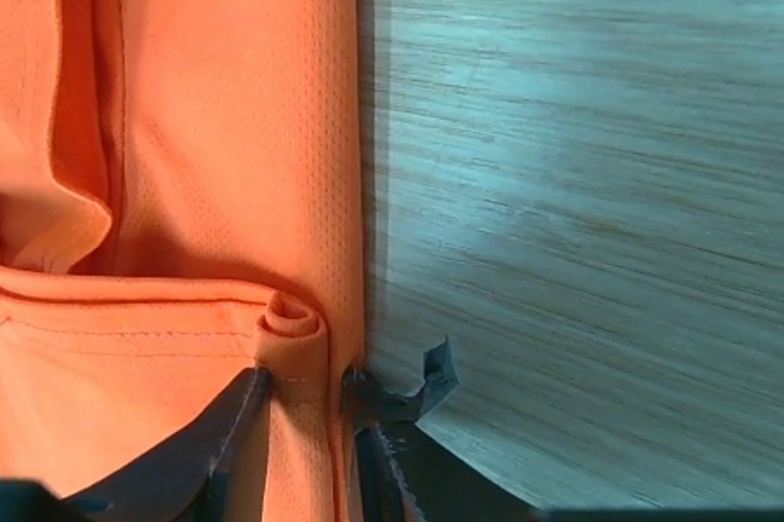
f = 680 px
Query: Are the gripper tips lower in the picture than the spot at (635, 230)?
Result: yes
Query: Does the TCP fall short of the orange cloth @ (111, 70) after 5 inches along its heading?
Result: no
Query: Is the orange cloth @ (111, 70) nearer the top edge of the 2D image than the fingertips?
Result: yes
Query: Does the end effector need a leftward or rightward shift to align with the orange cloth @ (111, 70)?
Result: left
